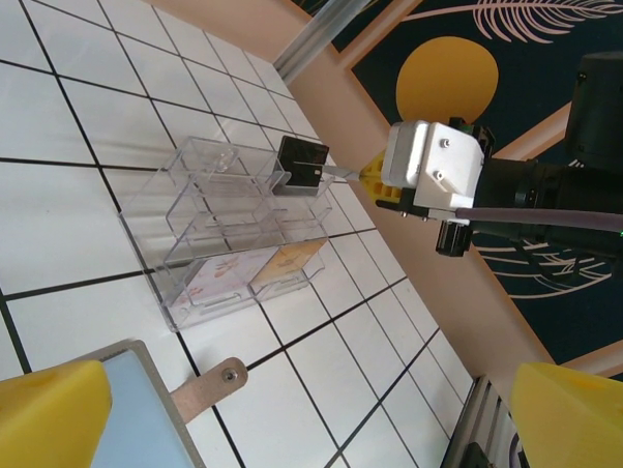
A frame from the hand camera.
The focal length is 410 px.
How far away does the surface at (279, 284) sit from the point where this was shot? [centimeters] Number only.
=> 42.3
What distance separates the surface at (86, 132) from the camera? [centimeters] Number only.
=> 34.1
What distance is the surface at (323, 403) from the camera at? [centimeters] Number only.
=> 37.2
